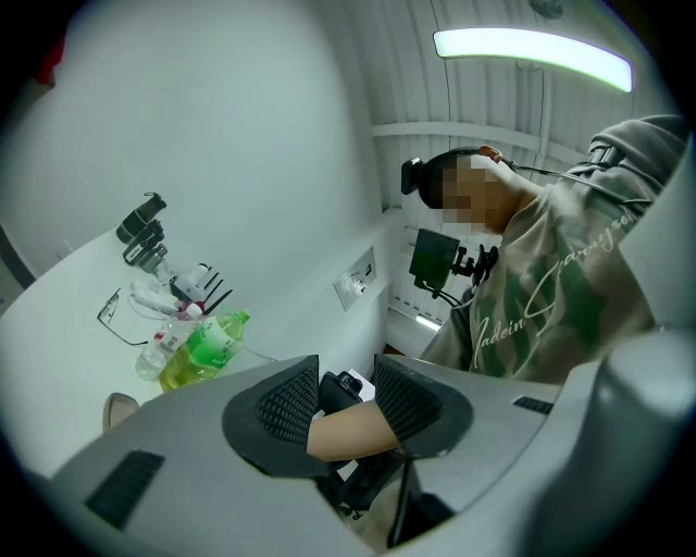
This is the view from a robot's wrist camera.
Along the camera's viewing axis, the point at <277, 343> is 1.18 meters out.
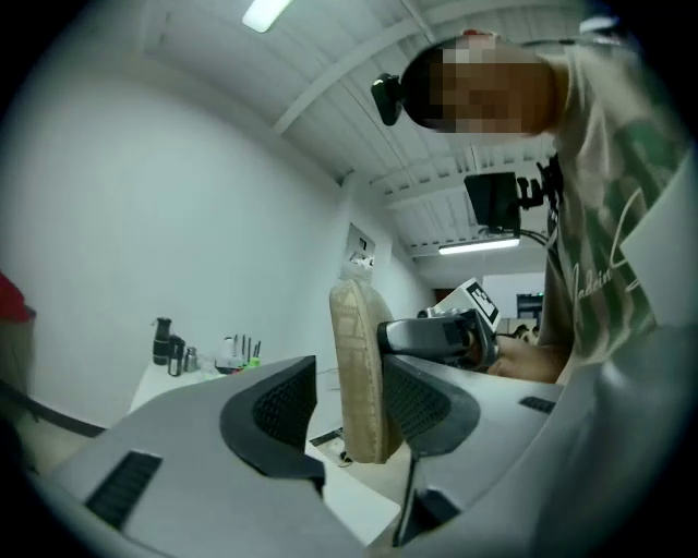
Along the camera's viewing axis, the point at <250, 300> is 1.05 meters out.
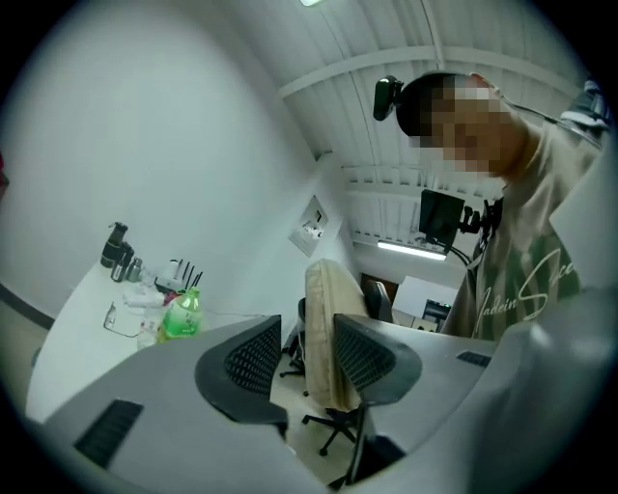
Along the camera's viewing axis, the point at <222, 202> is 1.01 meters out.
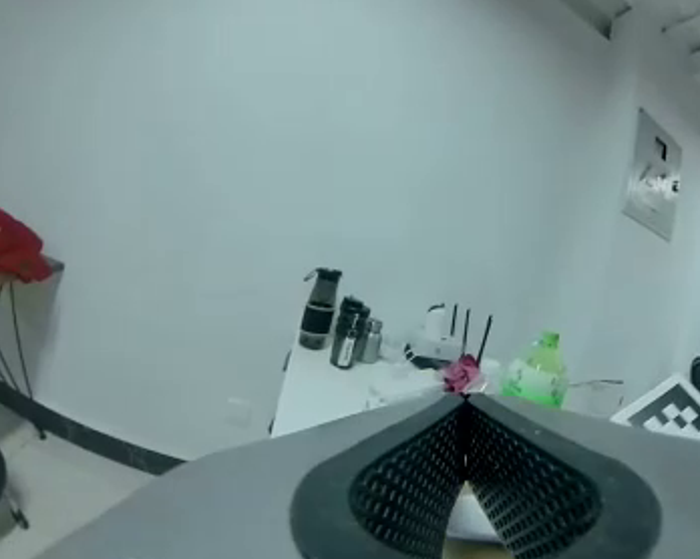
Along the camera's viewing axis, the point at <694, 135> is 0.90 meters out.
